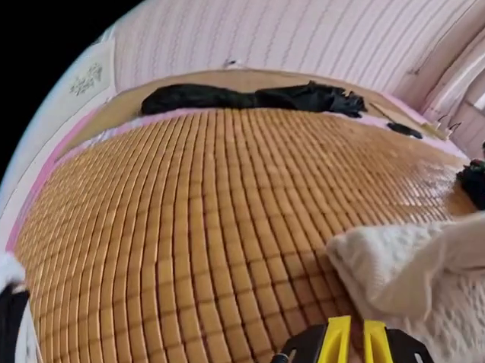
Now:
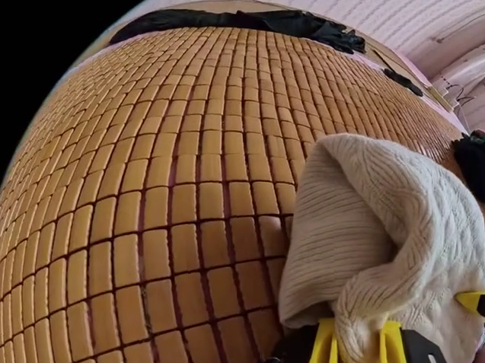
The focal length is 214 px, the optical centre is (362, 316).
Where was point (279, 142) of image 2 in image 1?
[366, 217]
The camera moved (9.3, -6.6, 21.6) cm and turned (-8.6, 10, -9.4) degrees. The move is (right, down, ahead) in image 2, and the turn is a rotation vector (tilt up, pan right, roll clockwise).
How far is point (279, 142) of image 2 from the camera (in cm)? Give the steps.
Same point in image 1: (366, 217)
Lens distortion: too large to triangulate
Depth by eye ≈ 23.6 cm
